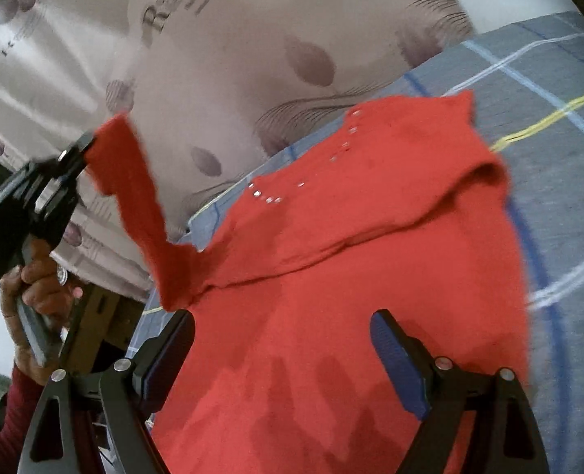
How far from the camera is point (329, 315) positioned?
0.150 m

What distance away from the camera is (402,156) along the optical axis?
0.174 meters

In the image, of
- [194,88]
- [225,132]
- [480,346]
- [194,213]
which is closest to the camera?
[480,346]

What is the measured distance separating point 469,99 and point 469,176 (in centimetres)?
9.1

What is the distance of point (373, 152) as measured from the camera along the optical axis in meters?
0.208

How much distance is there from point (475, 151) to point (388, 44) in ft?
0.706

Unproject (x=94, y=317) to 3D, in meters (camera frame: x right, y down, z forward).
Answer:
(-0.902, 0.364, 0.839)

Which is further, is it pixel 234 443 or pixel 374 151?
pixel 374 151

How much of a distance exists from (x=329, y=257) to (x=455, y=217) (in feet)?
0.305

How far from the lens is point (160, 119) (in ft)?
1.184

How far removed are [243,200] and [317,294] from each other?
24.8cm

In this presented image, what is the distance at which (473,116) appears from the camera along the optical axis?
146 mm

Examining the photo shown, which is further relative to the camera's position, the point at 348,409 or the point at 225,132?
the point at 225,132

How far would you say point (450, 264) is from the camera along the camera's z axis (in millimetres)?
108

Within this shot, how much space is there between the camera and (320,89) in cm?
29.2

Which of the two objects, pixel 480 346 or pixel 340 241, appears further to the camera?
pixel 340 241

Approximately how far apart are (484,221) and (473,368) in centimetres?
7.2

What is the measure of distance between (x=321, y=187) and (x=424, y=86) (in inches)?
6.54

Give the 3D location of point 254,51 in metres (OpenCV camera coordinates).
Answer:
(-0.045, -0.236, 0.251)

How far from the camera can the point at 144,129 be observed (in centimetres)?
37.6

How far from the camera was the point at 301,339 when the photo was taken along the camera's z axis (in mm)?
155

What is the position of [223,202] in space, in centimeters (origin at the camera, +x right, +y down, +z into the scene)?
(-12.8, -6.5, 45.6)

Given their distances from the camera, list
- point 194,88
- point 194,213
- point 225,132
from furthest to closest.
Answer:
point 194,213 → point 225,132 → point 194,88
